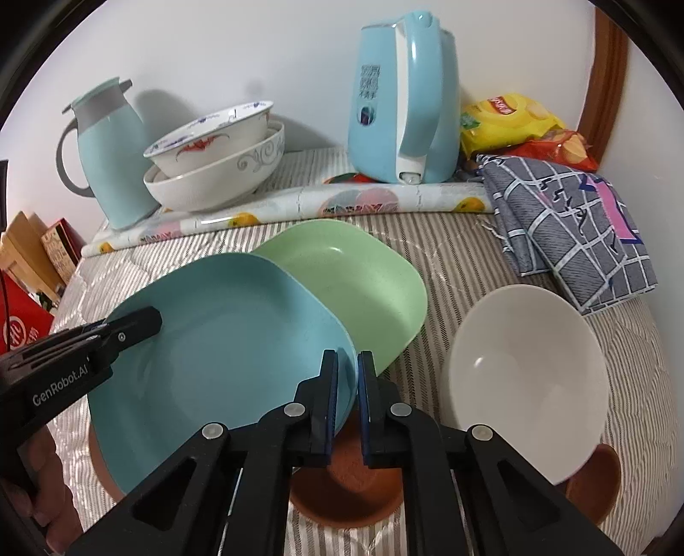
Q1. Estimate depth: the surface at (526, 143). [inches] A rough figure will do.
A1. approx. 10 inches

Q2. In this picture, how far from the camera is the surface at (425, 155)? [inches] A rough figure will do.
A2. approx. 10 inches

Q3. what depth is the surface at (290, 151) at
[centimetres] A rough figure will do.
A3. approx. 39 centimetres

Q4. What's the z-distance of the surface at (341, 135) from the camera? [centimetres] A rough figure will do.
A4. approx. 37 centimetres

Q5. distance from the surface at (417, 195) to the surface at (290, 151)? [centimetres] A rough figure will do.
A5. approx. 25 centimetres

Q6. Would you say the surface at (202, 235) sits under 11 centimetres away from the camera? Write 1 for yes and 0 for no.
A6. 0

